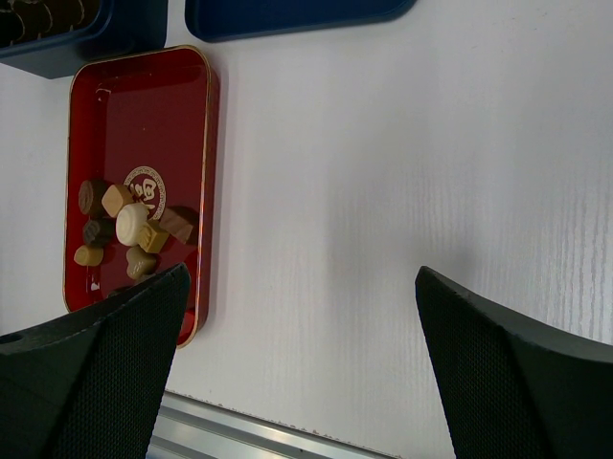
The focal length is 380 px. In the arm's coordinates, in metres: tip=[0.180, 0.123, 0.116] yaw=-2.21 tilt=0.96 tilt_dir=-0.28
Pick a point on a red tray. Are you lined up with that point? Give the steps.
Red tray: at (144, 109)
Going straight down, the gripper lands at: (377, 257)
Error right in the picture ≈ -0.211 m
Error up in the picture ≈ 0.123 m
Picture right, in the arm's axes = (cos(yaw), sin(yaw)) = (cos(-2.21), sin(-2.21)) = (-0.597, -0.803)
Picture up, in the arm's axes = (-sin(yaw), cos(yaw)) = (0.803, -0.597)
Move = error right * picture right + error up * picture up = -0.211 * (-0.597, -0.803) + 0.123 * (0.803, -0.597) = (0.225, 0.096) m
Target = tip + move = (0.180, 0.123) + (0.225, 0.096) = (0.405, 0.219) m
Distance to move = sqrt(0.225^2 + 0.096^2) = 0.245 m
Lined up (within 0.02 m)? 0.245 >= 0.02, so no
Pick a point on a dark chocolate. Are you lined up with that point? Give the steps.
Dark chocolate: at (99, 231)
Going straight down, the gripper lands at: (377, 257)
Error right in the picture ≈ -0.250 m
Error up in the picture ≈ 0.013 m
Picture right, in the arm's axes = (cos(yaw), sin(yaw)) = (cos(-2.21), sin(-2.21)) = (-0.597, -0.803)
Picture up, in the arm's axes = (-sin(yaw), cos(yaw)) = (0.803, -0.597)
Move = error right * picture right + error up * picture up = -0.250 * (-0.597, -0.803) + 0.013 * (0.803, -0.597) = (0.160, 0.193) m
Target = tip + move = (0.180, 0.123) + (0.160, 0.193) = (0.340, 0.316) m
Distance to move = sqrt(0.160^2 + 0.193^2) = 0.251 m
Lined up (within 0.02 m)? 0.251 >= 0.02, so no
